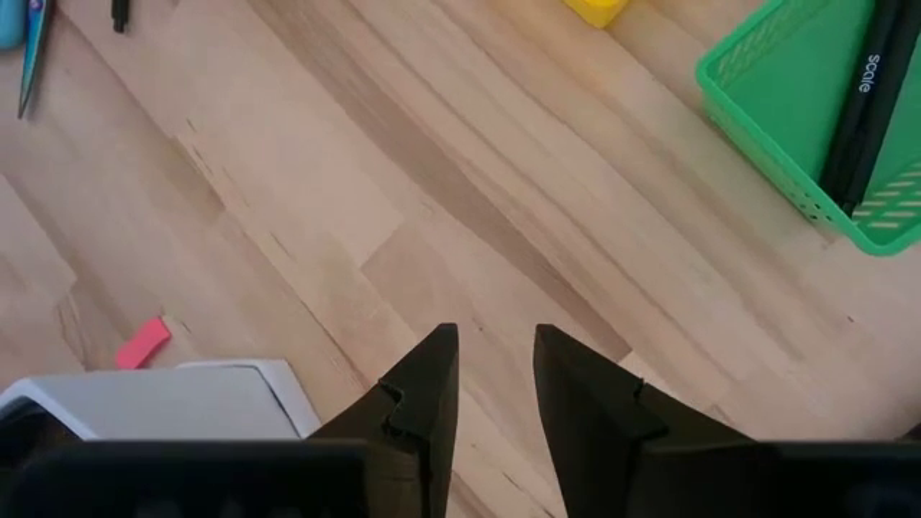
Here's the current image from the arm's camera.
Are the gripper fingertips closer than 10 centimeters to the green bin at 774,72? No.
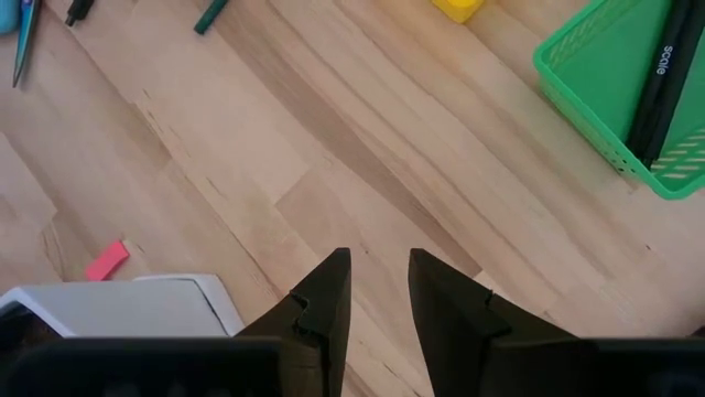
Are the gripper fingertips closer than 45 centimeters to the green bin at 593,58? Yes.
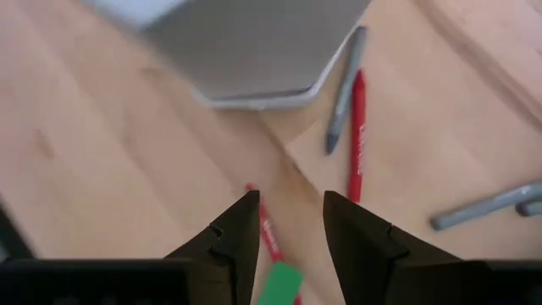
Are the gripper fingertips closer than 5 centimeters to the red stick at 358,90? No.
